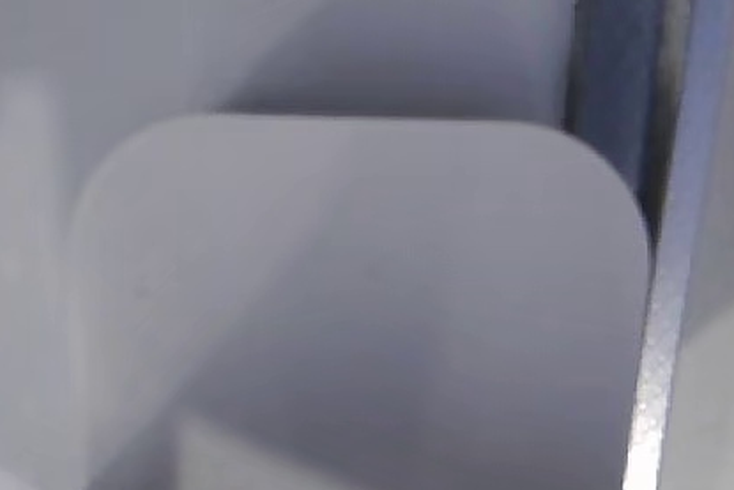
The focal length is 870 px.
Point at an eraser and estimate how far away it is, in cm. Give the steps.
Location: (351, 474)
Edges: (96, 463), (623, 463)
Apparent span = 623 - 96 = 527 px
Physical span ≈ 5.7 cm
Distance = focal length × physical span / apparent span = 870 × 5.7 / 527 = 9.4 cm
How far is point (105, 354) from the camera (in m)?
0.09
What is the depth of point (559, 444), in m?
0.09
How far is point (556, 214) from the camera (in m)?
0.09
